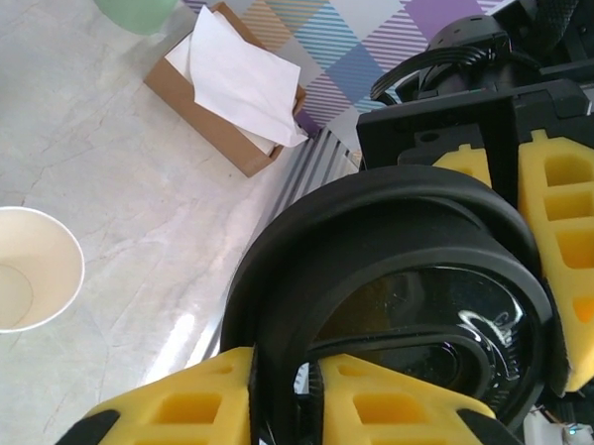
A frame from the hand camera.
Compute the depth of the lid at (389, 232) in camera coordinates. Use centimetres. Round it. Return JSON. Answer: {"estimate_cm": 8}
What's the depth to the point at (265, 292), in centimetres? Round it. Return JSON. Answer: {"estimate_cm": 8}
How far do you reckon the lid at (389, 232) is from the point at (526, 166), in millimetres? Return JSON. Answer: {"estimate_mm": 63}
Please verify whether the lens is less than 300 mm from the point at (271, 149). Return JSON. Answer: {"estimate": false}
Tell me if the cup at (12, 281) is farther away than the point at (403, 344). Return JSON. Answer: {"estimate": true}
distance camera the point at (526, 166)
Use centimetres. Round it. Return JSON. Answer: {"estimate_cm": 11}
